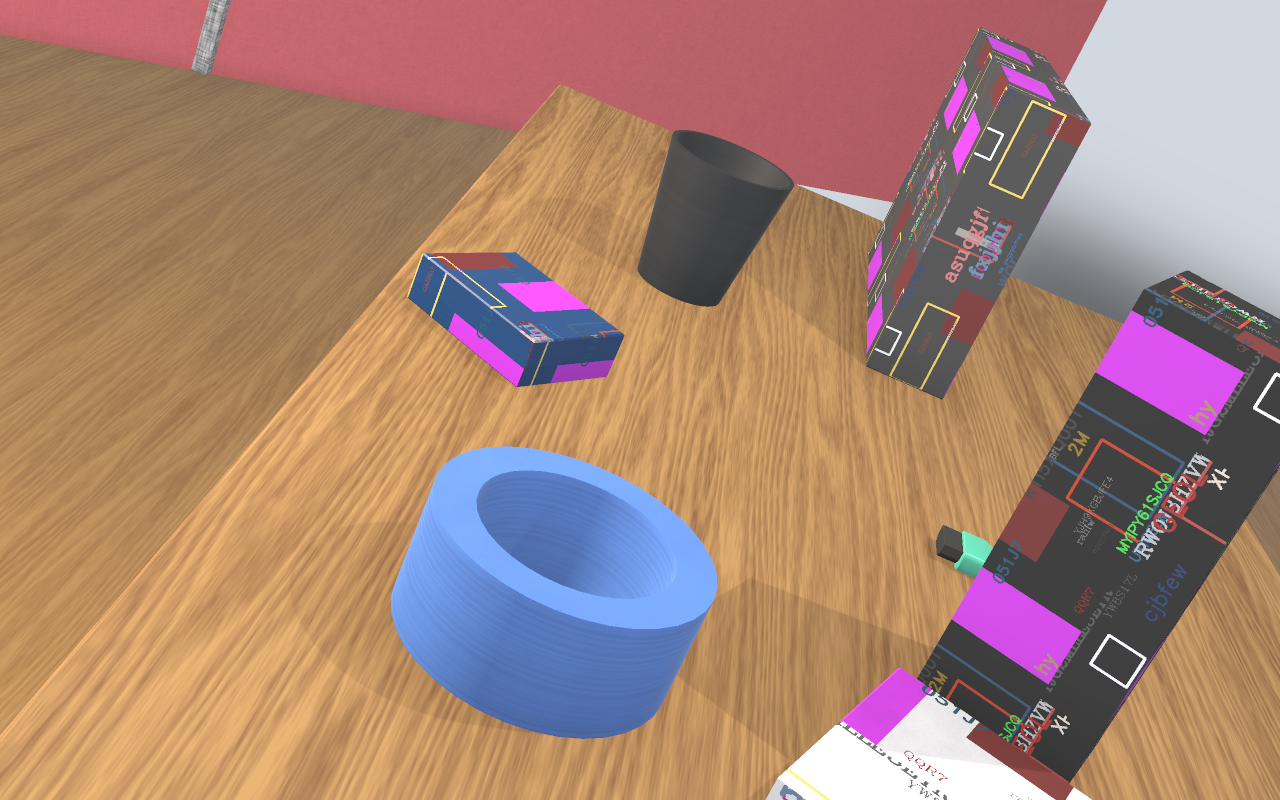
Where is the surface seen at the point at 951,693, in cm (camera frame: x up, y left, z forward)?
(-11.6, -12.3, 57.9)

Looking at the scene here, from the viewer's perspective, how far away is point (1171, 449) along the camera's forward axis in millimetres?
519

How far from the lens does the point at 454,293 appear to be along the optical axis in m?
0.739

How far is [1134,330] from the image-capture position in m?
0.519

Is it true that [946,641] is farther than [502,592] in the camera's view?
Yes

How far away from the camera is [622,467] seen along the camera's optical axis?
2.256 ft

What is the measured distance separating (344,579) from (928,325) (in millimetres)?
508

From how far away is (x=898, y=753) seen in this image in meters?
0.525

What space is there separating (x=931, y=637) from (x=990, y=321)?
54.2 cm

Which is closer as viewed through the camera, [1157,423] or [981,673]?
[1157,423]

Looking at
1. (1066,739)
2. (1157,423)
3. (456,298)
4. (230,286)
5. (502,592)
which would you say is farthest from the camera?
(230,286)

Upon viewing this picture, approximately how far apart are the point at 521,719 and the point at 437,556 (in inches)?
2.41

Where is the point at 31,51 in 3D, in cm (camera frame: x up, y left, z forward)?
(83.6, 145.9, 351.7)

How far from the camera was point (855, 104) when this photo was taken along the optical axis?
5236 millimetres

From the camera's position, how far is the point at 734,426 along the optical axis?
78.0cm

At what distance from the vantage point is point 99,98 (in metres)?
3.422

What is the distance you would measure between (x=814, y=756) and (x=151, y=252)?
8.418ft
